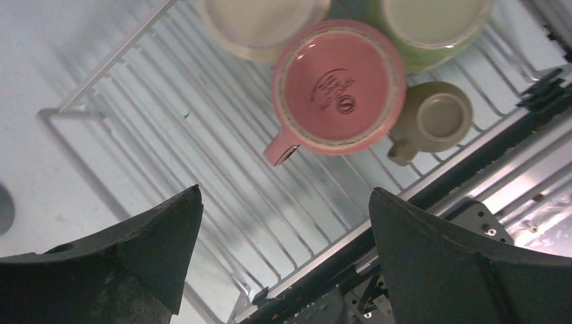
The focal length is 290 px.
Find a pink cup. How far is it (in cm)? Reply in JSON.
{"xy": [338, 81], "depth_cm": 18.5}
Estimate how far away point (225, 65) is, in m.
0.348
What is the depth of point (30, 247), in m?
0.410
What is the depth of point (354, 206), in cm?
35.1
